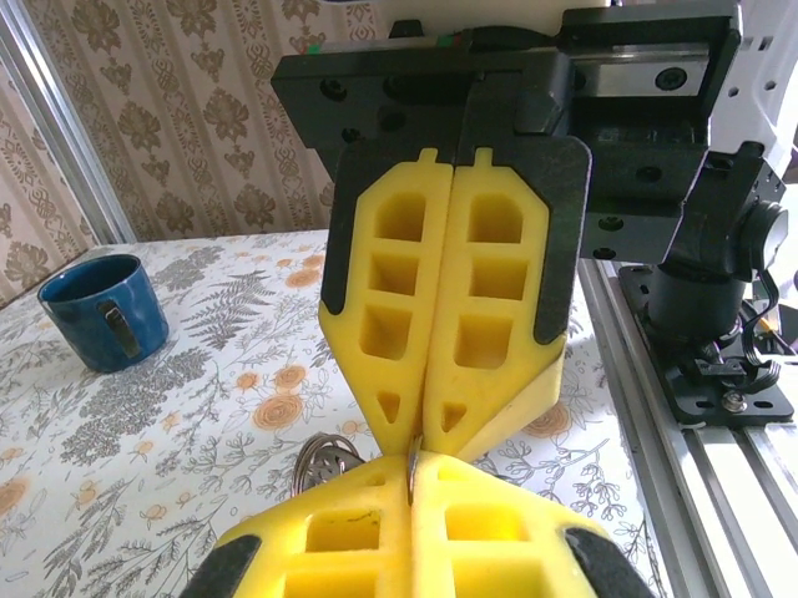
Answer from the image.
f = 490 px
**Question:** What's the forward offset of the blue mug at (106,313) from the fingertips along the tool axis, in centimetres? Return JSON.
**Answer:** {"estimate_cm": 30.0}

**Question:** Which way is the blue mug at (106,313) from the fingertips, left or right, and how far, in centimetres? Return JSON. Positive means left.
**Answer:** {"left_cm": 26.0}

